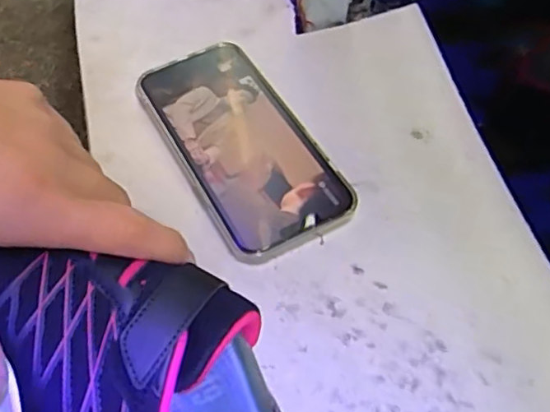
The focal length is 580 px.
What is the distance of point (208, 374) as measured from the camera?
0.23 m

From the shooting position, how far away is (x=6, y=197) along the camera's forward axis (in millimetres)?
215

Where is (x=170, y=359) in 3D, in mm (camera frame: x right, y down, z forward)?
(-41, 60, 226)

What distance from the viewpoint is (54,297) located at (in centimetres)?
23.2

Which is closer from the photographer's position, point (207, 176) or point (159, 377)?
point (159, 377)

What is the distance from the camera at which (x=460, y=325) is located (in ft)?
1.09

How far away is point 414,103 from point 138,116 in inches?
7.36

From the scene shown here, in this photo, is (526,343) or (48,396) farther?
(526,343)

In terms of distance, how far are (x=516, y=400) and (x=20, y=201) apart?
25.4 cm

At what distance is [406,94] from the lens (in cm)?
41.2

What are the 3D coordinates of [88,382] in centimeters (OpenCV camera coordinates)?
(-7.2, 6.9, 22.2)

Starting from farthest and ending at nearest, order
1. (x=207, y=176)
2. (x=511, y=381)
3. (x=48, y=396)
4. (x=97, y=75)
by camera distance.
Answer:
(x=97, y=75) > (x=207, y=176) > (x=511, y=381) > (x=48, y=396)

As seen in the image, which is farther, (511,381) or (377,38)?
(377,38)

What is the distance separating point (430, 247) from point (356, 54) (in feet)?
0.50

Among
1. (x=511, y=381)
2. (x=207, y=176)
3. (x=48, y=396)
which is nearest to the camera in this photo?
(x=48, y=396)

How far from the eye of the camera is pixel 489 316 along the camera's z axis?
0.34 meters

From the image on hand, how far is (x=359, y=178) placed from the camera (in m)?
0.38

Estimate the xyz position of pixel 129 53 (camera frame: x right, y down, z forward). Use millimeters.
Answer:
(-106, -111, 413)

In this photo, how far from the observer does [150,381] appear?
0.729ft

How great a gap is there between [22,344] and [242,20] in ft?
0.98

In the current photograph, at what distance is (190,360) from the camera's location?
0.23 m

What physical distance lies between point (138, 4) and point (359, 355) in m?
0.31

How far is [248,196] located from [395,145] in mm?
107
